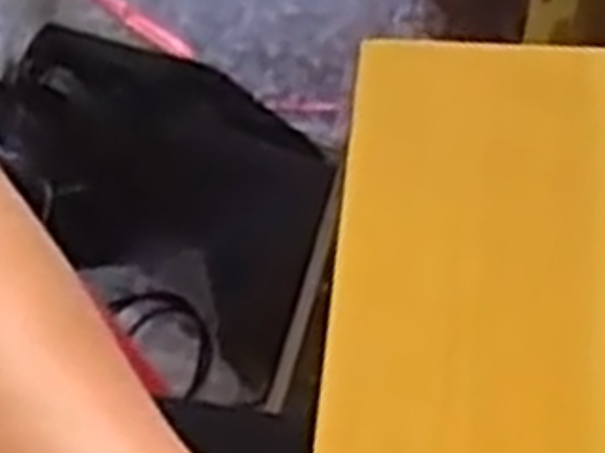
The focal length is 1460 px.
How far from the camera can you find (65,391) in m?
0.314

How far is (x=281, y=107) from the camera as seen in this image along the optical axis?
98.3 centimetres

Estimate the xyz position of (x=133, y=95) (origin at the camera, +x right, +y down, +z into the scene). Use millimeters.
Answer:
(-111, -87, 978)

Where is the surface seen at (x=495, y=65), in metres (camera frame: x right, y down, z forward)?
(0.051, -0.043, 0.381)

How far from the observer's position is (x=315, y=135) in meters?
0.979

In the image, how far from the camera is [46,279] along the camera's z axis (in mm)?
339

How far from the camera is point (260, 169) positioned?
959 mm

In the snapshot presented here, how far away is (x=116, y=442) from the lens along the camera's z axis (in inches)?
12.12

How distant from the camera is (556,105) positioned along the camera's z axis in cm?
38.1

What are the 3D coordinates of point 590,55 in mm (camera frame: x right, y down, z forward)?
(76, -45, 379)

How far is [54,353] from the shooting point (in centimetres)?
32.2

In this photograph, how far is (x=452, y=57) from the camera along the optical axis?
15.05 inches
